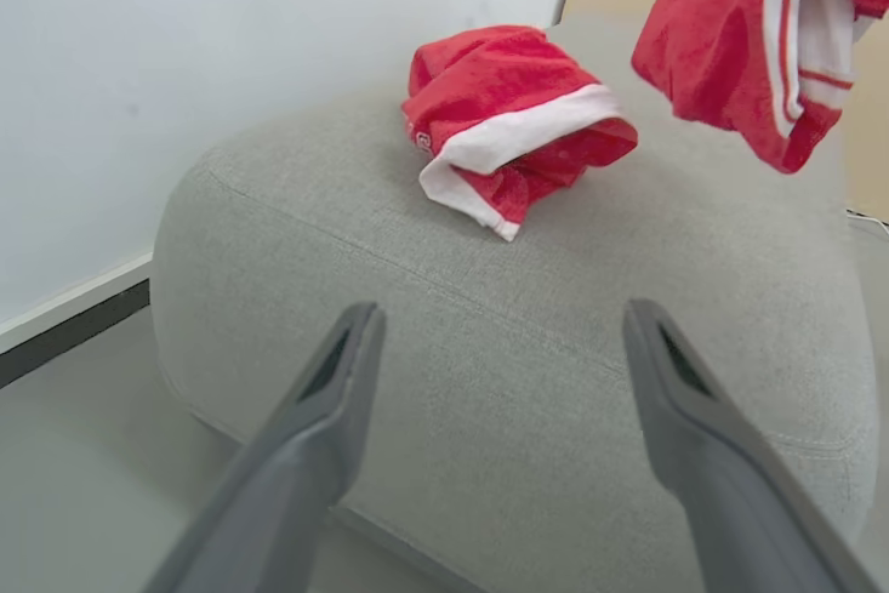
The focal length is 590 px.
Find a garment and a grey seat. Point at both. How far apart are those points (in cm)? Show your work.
Garment: at (517, 123), depth ~ 38.0 cm
Grey seat: at (506, 490), depth ~ 39.0 cm
Difference in the image plane ~ 24.2 cm
Depth difference = 39.0 - 38.0 = 1.0 cm
Distance = sqrt(difference in the image plane**2 + depth difference**2) = sqrt(24.2**2 + 1.0**2) = 24.2 cm
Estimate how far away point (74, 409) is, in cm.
61.0
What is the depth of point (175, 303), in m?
0.47
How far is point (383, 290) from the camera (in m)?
0.39
